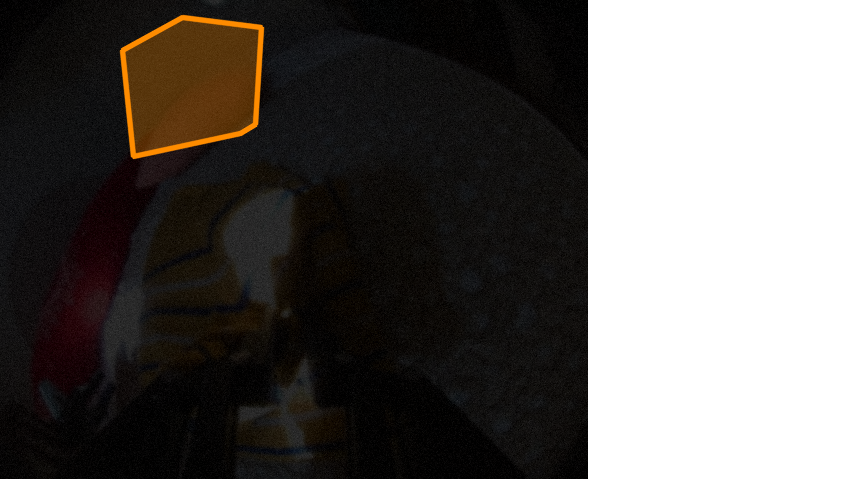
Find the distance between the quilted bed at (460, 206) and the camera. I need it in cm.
approximately 12.3 centimetres
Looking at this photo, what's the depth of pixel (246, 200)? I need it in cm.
approximately 13.8 centimetres
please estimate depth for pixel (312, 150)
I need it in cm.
approximately 25.0 centimetres
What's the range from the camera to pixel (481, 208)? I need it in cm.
approximately 11.2 centimetres
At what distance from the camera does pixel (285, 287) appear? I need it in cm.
approximately 11.2 centimetres
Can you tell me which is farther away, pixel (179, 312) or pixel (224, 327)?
pixel (179, 312)
